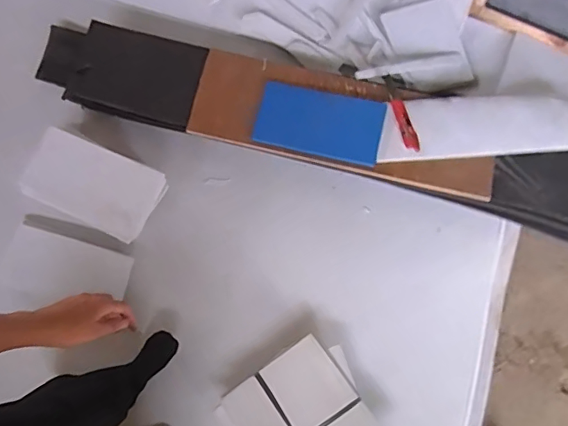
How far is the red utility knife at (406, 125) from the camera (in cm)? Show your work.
Edges: (395, 98), (414, 151)
Real size across the view ≈ 12.9 cm
Apparent size = √((414 - 395)² + (151 - 98)²) = 56 px
Focal length ≈ 490 px
Distance = focal length · real size / apparent size = 490 · 12.9 / 56 = 112.9 cm
